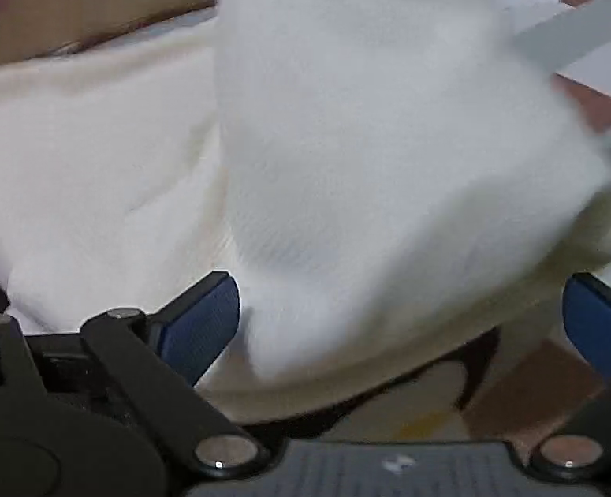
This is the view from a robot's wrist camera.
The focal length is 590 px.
If I drew a straight line from the point at (132, 330) to the point at (148, 82), how long would it be in m? No need to be exact. -> 0.32 m.
farther from camera: the point at (518, 353) or the point at (148, 82)? -> The point at (148, 82).
Now find how far the point at (196, 35) is from the point at (150, 5). In m, please. No need to be exact. -> 0.15 m.
Q: distance between the point at (544, 336) and the point at (164, 422) in m? No need to be exact. -> 0.20 m.
Which of these two is further from the camera: the point at (150, 5), the point at (196, 35)? -> The point at (150, 5).
Looking at this photo, what's the depth of the point at (132, 330) in m? No need to be exact. -> 0.10 m.
Which one is less deep in the scene, the point at (164, 422) or the point at (544, 336)? -> The point at (164, 422).
